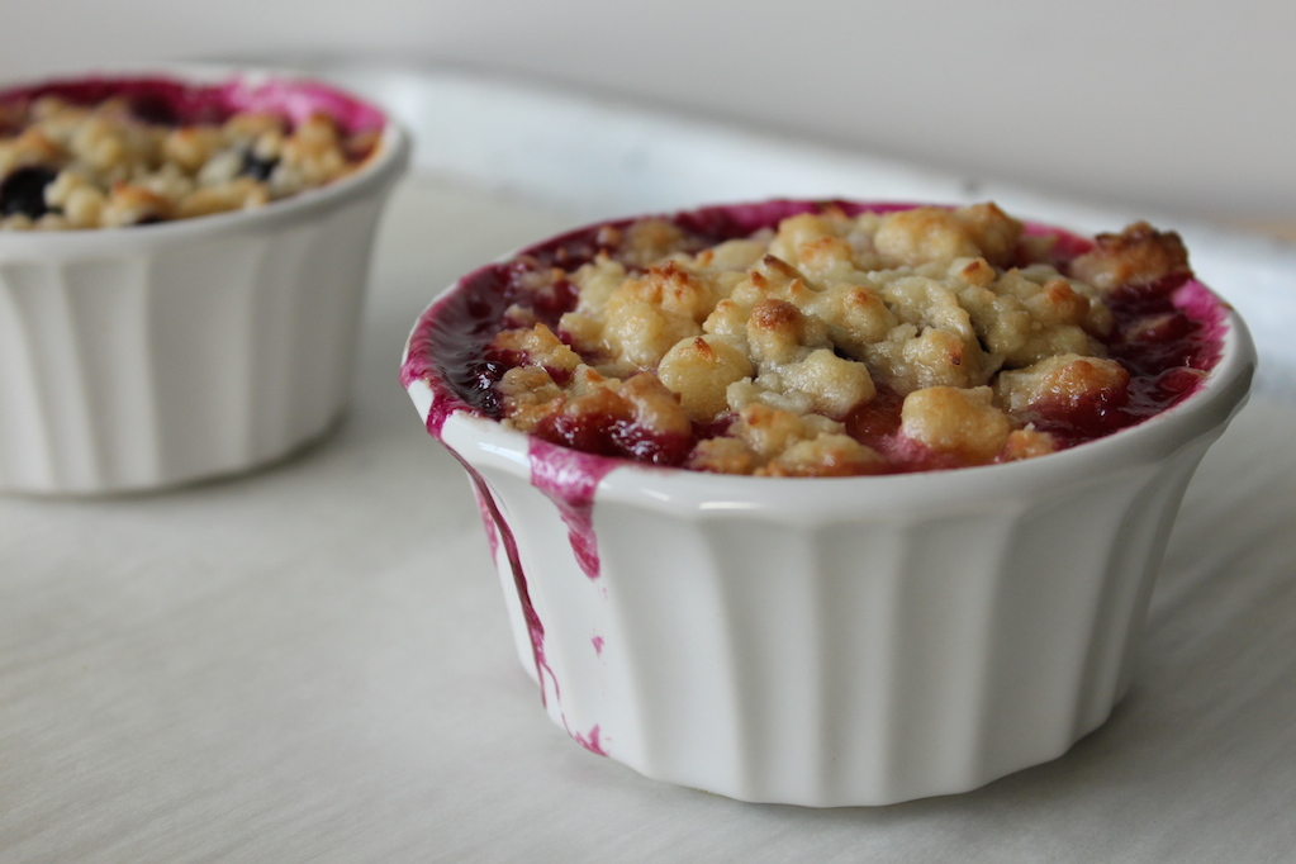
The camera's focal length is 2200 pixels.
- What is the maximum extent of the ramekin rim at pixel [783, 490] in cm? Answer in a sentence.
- In the real world, the longest dimension of the ramekin rim at pixel [783, 490] is about 8.7cm.
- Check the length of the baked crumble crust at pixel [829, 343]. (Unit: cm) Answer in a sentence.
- In real life, the baked crumble crust at pixel [829, 343] is about 8.0cm long.
